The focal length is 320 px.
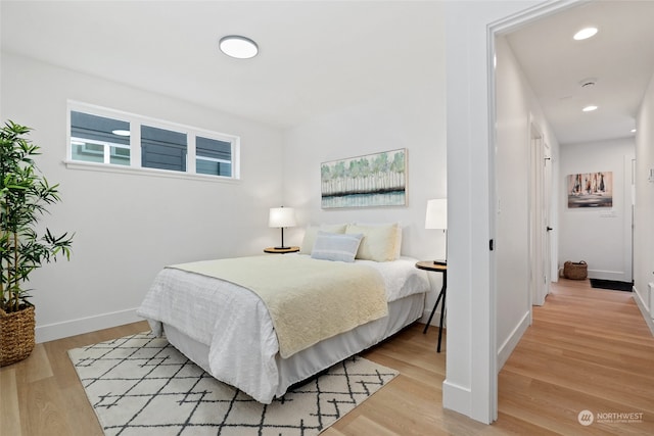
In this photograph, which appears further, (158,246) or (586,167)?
(586,167)

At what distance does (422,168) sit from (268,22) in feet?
6.55

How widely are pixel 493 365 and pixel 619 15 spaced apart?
7.65 feet

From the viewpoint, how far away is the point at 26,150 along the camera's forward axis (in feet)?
8.00

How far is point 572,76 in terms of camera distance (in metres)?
2.88

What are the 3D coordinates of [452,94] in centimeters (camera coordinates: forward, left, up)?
(177, -70, 69)

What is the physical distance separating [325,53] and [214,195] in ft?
7.41

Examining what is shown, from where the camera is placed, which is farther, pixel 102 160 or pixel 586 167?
pixel 586 167

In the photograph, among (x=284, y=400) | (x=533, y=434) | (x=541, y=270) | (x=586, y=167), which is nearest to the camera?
(x=533, y=434)

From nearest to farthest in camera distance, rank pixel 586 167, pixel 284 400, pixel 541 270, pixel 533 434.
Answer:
1. pixel 533 434
2. pixel 284 400
3. pixel 541 270
4. pixel 586 167

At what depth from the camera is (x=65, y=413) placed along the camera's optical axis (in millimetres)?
1770

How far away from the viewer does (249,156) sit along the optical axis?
446 centimetres

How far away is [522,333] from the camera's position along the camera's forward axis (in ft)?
9.48

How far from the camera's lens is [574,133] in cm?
478

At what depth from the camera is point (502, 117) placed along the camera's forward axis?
2217 millimetres

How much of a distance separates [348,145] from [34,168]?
3.17 meters

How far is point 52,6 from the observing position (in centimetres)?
215

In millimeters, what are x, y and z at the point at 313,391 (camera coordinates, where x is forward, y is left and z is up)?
(1972, 86, -1087)

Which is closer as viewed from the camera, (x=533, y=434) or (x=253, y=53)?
(x=533, y=434)

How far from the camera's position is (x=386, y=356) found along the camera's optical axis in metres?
2.46

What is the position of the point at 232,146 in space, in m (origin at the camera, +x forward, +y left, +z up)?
(4.37, 1.31, 0.99)

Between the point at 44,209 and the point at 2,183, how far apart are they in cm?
58

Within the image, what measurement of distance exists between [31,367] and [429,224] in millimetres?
3361
